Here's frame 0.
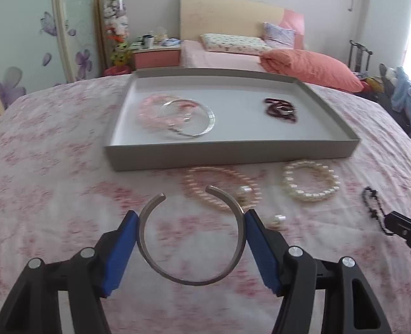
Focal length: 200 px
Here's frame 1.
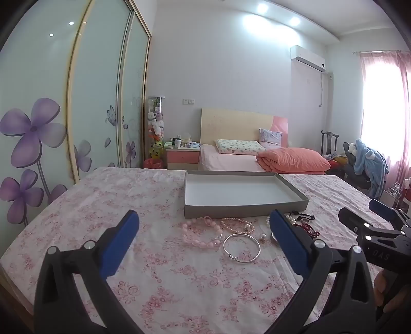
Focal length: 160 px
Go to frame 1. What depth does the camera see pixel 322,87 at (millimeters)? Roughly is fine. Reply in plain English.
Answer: I'd estimate 2256 mm.
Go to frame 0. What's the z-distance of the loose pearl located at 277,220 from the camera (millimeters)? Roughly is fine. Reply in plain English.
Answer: Around 155 mm.
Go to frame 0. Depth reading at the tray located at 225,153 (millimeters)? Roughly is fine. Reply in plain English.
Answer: About 190 mm.
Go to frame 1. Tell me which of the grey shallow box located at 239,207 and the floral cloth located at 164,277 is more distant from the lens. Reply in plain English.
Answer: The grey shallow box is farther.
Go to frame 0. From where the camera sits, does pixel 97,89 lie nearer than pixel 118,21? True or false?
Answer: true
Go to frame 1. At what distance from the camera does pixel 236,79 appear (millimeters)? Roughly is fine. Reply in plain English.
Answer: About 2159 mm from the camera.
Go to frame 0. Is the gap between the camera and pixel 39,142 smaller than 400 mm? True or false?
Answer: true
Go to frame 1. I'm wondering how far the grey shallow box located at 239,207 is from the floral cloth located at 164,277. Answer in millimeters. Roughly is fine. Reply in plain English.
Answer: Just about 207 mm.
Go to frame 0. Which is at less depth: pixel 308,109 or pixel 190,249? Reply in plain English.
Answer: Should be pixel 190,249.
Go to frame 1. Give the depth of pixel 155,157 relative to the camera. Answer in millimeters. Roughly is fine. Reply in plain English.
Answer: It's roughly 2215 mm from the lens.
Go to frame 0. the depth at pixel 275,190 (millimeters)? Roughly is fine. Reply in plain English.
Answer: 187 mm, roughly.
